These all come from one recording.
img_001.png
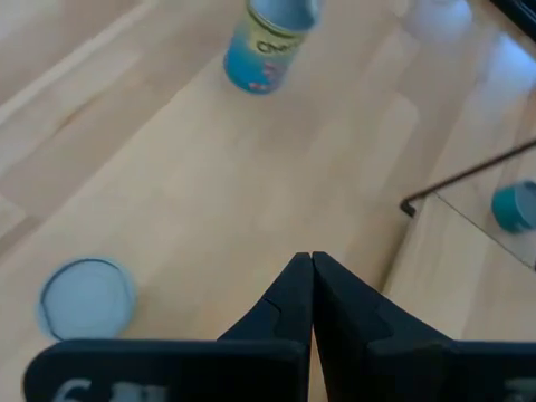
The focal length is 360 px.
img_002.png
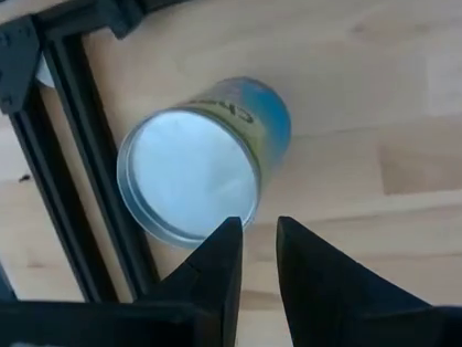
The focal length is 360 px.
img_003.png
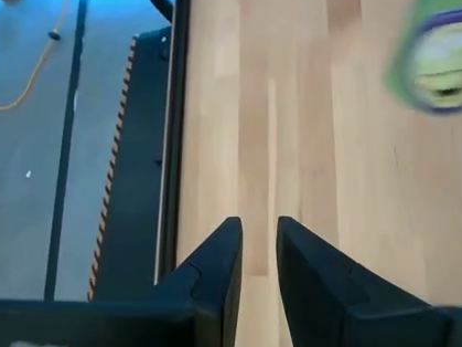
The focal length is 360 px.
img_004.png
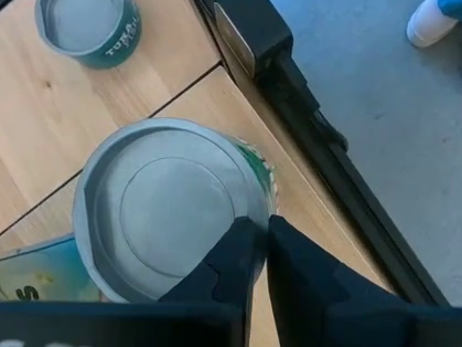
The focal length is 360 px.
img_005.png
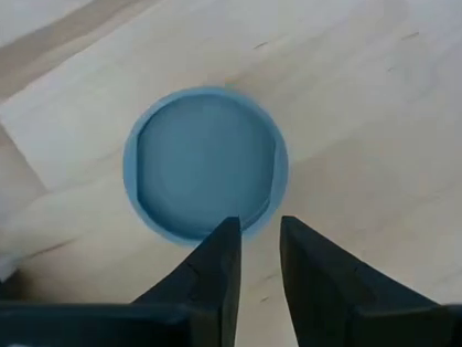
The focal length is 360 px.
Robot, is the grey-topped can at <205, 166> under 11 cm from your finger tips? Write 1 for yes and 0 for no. 1
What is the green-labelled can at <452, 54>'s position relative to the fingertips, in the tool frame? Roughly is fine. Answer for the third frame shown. 11 cm right, 5 cm up, 10 cm forward
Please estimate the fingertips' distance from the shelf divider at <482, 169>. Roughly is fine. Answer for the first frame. 28 cm
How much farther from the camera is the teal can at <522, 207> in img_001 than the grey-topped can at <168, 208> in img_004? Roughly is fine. 33 cm
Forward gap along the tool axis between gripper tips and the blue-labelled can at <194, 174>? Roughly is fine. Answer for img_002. 5 cm
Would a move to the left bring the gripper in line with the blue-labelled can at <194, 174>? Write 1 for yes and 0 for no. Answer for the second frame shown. 1
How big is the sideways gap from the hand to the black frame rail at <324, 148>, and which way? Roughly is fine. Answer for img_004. 6 cm right
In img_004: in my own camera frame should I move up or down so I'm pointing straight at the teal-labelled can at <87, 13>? Up
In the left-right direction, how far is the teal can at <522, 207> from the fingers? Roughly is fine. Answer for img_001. 30 cm right
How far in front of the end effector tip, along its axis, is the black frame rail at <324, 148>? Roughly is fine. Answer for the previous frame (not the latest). 14 cm
